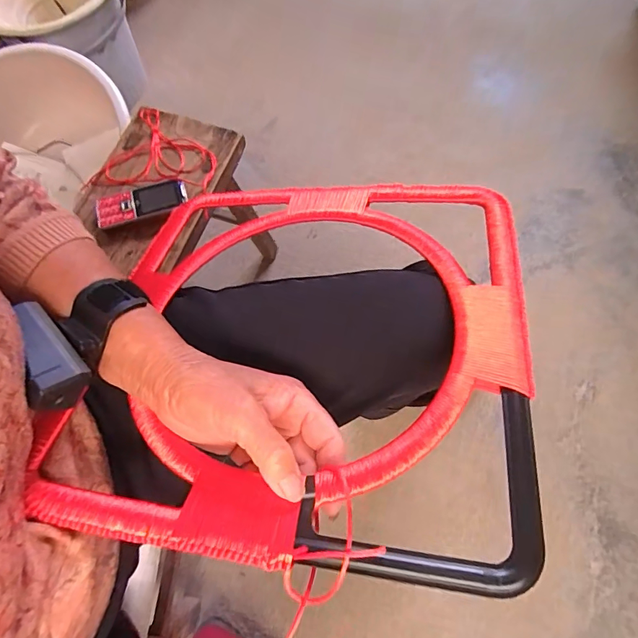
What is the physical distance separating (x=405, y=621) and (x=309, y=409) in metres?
0.607

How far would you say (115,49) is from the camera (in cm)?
102.4

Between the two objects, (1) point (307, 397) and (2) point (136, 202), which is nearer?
(1) point (307, 397)

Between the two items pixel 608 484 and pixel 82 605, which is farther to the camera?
pixel 608 484

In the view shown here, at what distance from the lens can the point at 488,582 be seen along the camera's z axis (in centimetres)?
22.2

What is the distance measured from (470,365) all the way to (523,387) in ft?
0.115

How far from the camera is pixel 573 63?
4.601 ft

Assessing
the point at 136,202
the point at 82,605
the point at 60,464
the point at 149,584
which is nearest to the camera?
the point at 82,605

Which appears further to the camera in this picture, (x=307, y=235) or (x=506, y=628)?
(x=307, y=235)

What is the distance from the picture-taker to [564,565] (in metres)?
0.728

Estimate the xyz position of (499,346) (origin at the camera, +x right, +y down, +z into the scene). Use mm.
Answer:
(125, 19, 294)

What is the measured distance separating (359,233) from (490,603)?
2.504ft

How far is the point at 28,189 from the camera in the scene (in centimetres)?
31.9

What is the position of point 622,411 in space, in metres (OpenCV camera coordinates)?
(0.599, 0.182, 0.839)

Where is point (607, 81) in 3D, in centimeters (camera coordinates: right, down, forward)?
(90.3, -74.2, 133.1)

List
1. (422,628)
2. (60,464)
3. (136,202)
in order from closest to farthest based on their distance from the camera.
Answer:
(60,464), (136,202), (422,628)

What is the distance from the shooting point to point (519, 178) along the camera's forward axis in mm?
1039

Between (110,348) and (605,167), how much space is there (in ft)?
3.900

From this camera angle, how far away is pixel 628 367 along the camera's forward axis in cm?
83.8

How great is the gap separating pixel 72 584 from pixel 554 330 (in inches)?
35.18

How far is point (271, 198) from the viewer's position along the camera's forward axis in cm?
45.0

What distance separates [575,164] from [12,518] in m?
1.221

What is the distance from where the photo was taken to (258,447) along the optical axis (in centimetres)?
24.2
